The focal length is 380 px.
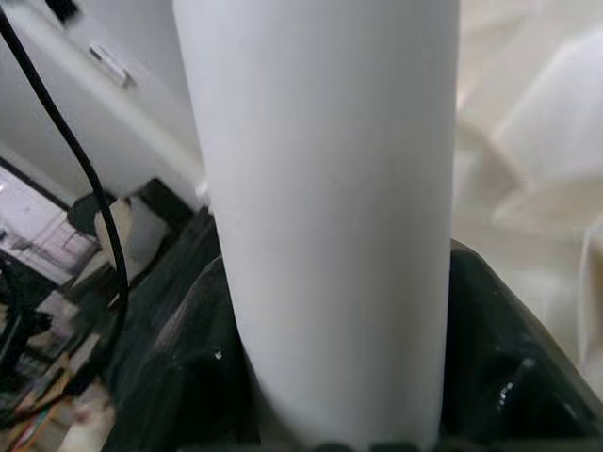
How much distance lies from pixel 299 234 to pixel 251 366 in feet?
0.08

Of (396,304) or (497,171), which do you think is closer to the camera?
(396,304)

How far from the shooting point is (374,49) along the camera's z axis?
0.05m

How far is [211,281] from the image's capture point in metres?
0.07

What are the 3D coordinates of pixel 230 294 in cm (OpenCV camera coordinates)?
(-1.3, 1.3, 6.5)

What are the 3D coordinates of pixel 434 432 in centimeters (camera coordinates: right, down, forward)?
(2.2, 3.6, 6.5)

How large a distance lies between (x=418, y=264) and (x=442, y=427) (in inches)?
1.25

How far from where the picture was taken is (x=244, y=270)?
0.06 meters

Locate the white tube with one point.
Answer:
(330, 216)

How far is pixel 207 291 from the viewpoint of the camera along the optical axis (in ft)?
0.22

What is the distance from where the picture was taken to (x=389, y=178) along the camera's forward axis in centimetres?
5.3

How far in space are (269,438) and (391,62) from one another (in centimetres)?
6.2

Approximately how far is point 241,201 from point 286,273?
0.040ft

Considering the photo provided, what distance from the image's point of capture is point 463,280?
66mm

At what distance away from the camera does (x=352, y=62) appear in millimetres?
49

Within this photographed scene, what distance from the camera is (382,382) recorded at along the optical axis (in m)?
0.06

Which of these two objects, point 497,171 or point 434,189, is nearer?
point 434,189

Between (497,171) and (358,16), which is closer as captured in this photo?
(358,16)
